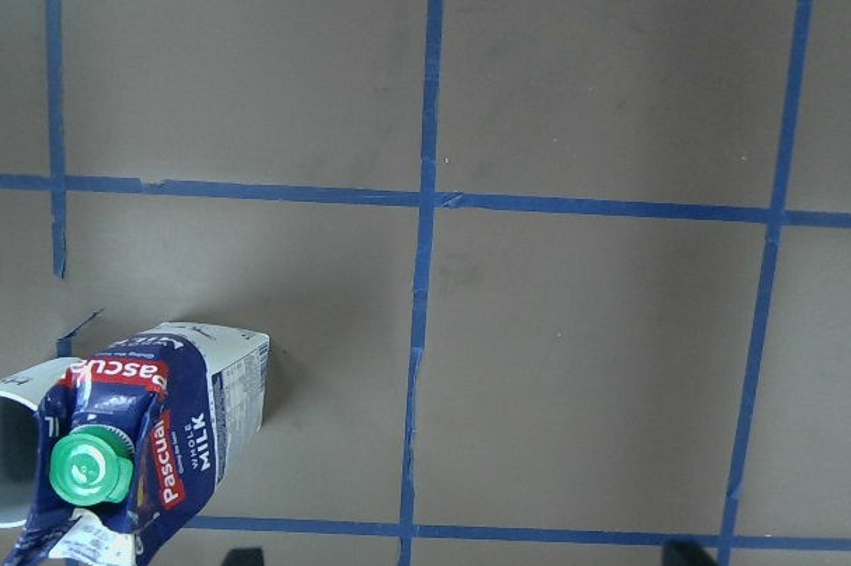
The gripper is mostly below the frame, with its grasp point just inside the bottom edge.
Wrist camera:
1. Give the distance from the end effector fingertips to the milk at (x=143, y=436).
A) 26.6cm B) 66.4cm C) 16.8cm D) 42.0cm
C)
